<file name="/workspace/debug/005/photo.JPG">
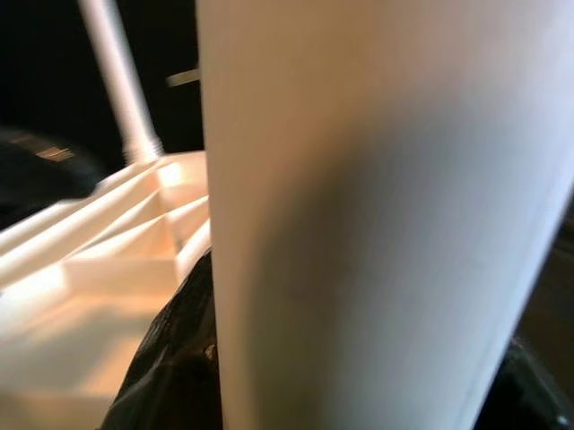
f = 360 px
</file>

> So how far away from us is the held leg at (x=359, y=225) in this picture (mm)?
49
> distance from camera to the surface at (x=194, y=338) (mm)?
62
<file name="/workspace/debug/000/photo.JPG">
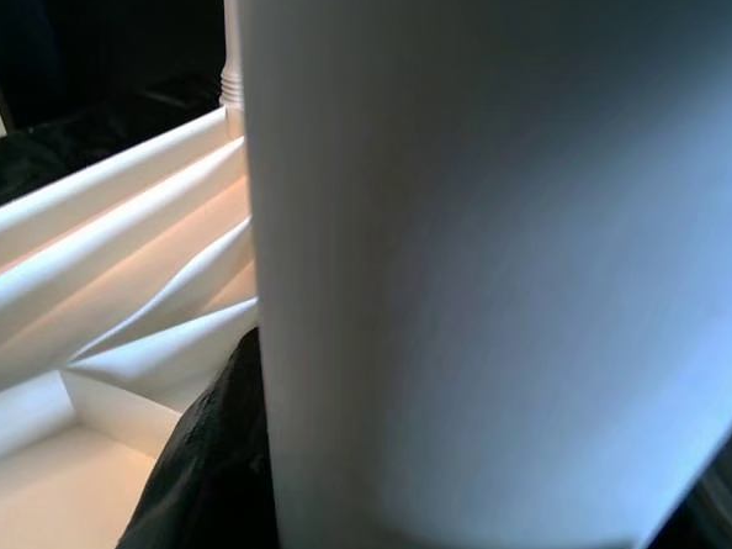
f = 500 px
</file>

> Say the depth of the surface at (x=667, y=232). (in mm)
48
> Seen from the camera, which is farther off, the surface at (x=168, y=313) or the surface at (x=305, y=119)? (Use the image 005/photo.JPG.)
surface at (x=168, y=313)
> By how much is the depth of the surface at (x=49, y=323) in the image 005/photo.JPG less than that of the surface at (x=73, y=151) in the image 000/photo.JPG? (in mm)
167
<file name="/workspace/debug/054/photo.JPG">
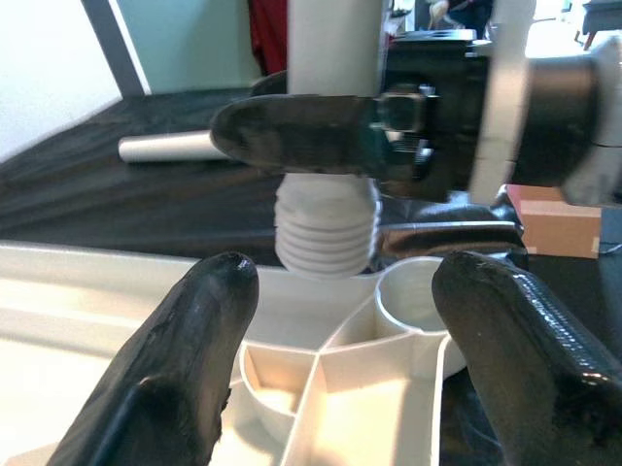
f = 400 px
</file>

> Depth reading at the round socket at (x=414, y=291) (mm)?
225
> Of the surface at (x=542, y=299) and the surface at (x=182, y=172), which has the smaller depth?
surface at (x=542, y=299)
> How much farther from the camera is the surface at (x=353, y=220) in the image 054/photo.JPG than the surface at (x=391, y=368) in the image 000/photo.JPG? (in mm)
105
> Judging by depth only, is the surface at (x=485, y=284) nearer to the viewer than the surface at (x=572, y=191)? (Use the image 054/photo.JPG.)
Yes
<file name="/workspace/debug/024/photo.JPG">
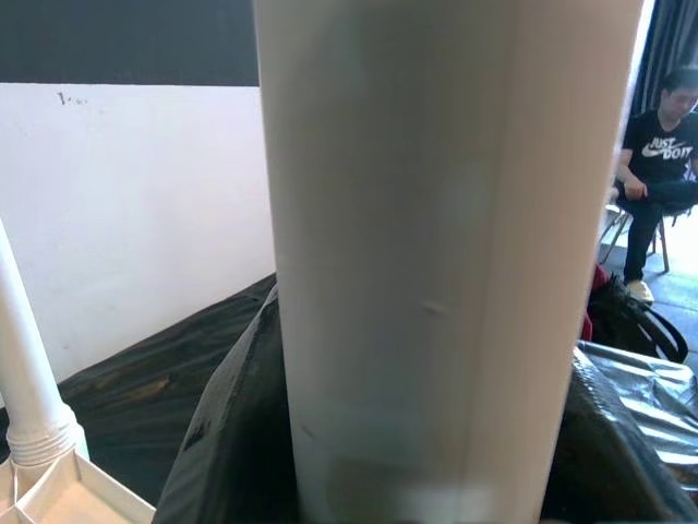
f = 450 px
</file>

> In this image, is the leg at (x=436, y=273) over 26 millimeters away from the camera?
Yes
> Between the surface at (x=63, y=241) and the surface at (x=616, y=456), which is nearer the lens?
surface at (x=616, y=456)
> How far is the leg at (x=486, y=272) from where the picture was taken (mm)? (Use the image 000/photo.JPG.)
50
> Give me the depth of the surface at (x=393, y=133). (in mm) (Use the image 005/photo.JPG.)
45
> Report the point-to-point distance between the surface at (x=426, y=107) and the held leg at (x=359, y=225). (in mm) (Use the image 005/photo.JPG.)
17
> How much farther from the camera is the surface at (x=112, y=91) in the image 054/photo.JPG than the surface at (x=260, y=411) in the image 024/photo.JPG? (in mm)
740
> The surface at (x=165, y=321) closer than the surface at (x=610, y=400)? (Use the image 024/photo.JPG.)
No
